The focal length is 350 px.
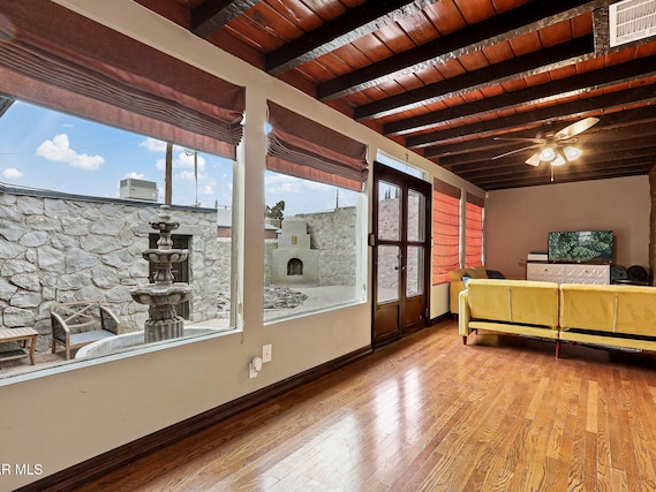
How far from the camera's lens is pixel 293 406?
2.54 meters

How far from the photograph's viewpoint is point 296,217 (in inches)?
125

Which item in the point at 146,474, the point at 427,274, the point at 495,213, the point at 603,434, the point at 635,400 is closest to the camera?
the point at 146,474

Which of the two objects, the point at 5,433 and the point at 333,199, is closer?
the point at 5,433

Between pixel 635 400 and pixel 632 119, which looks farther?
pixel 632 119

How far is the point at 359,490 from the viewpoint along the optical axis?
1664 mm

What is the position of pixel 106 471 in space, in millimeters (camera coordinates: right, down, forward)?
(-1123, 1147, 1788)

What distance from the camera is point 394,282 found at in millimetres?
4352

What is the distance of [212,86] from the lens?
89.1 inches

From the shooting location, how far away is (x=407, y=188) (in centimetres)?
453

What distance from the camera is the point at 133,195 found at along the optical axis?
2088 millimetres

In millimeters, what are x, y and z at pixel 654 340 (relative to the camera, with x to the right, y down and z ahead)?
(3123, 904, 3322)

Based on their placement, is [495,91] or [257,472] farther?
[495,91]

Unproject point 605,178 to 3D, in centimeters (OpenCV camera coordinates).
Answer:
(516, -126, 645)

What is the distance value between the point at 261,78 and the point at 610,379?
3.91 m

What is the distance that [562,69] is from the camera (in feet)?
9.13

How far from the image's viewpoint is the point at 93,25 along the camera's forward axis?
1.74 metres

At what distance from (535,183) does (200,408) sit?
718 centimetres

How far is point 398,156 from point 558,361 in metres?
2.89

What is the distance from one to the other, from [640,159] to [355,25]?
5571mm

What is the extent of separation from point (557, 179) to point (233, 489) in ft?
24.1

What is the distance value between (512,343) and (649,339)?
4.23 feet

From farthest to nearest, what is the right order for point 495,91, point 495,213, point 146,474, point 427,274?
point 495,213
point 427,274
point 495,91
point 146,474
